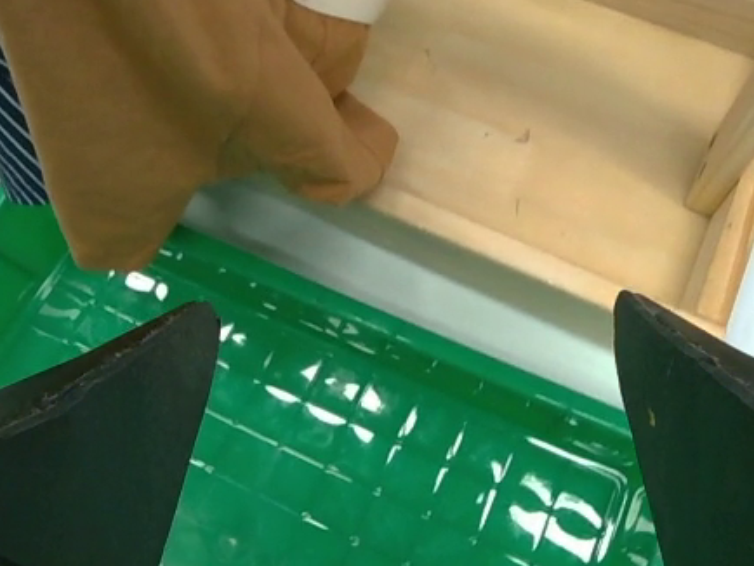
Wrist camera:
<question>How far past the fingertips, in the pointing direction, is the brown underwear seen at column 141, row 46? Measure in millimetres.</question>
<answer>97 millimeters.</answer>
<question>Where's the brown underwear seen at column 141, row 46 relative to the claw, left or right?</question>
<answer>Left.</answer>
